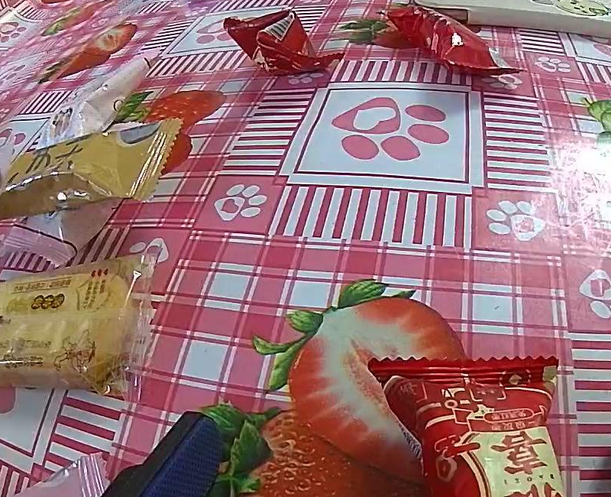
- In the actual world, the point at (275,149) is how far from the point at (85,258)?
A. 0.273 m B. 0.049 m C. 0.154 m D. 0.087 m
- D
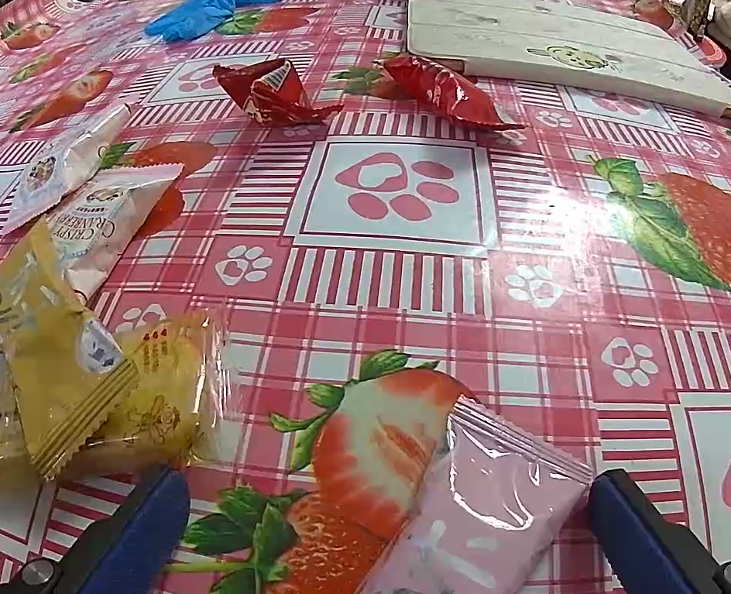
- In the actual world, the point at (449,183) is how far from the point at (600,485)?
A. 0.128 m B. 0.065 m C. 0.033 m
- A
